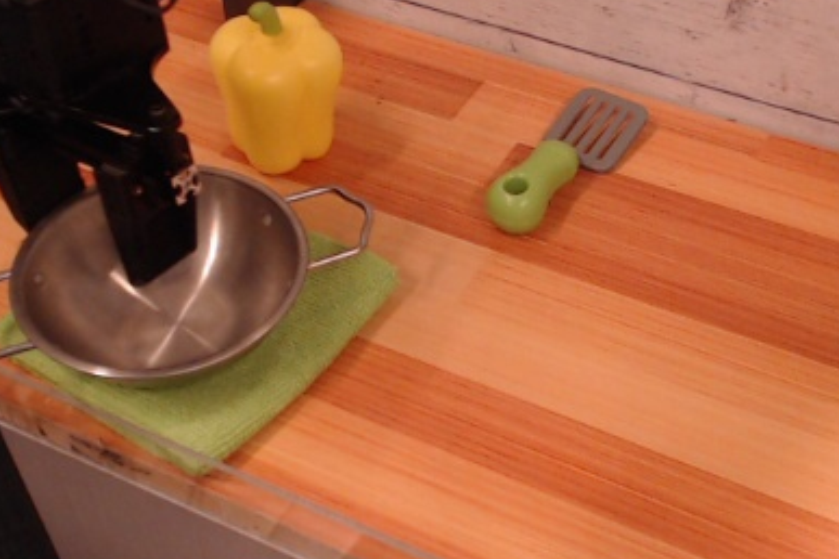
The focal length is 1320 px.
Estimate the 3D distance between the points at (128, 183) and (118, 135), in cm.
2.7
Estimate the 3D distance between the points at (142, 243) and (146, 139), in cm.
3.5
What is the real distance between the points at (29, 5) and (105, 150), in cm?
5.2
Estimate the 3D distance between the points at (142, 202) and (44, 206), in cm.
7.6
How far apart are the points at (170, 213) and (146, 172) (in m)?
0.03
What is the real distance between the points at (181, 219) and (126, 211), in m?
0.03
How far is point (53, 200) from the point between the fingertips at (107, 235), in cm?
2.8
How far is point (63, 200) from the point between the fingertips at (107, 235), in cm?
2.8
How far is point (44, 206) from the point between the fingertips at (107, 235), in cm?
2.8
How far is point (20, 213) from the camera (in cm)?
45.9
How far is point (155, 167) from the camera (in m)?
0.41
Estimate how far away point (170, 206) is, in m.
0.43
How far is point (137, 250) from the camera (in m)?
0.42
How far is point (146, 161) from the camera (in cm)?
40.5
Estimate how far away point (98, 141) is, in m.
0.42
